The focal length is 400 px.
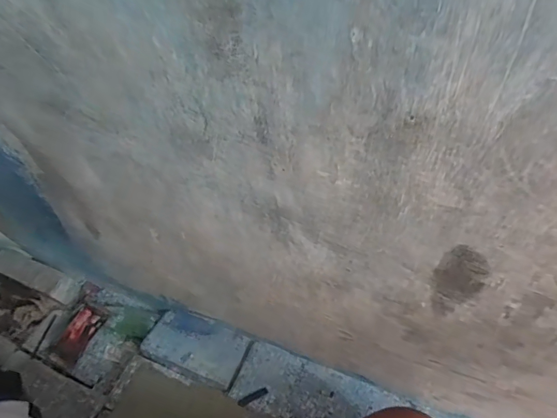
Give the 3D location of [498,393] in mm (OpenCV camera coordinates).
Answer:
(314, 264, 573)

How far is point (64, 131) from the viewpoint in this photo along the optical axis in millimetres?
568

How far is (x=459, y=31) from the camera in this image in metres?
0.261

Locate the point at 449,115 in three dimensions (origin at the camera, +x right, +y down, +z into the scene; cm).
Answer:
(13.0, -7.1, 30.5)

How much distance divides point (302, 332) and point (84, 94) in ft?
1.593

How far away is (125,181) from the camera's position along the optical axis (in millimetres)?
603

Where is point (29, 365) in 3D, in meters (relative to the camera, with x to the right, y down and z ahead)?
(-0.525, 0.330, 0.844)

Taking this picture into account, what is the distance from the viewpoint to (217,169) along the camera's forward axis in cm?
47.6

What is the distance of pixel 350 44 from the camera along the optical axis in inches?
11.77

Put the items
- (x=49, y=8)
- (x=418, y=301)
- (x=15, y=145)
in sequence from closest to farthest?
1. (x=49, y=8)
2. (x=418, y=301)
3. (x=15, y=145)

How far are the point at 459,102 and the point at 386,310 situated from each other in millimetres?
325

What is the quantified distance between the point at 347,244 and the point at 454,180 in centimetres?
15.8

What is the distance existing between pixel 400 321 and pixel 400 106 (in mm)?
333

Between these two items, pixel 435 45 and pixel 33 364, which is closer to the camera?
pixel 435 45

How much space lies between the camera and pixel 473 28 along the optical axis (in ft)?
0.840

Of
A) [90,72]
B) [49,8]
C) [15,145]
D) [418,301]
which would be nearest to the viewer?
[49,8]

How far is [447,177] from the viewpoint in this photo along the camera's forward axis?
0.348m

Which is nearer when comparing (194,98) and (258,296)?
(194,98)

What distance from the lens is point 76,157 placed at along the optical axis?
0.618m

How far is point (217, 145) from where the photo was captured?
445 mm

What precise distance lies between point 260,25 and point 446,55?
0.470 feet

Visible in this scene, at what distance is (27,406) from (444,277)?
56.0 centimetres

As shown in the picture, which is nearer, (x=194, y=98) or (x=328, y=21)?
(x=328, y=21)
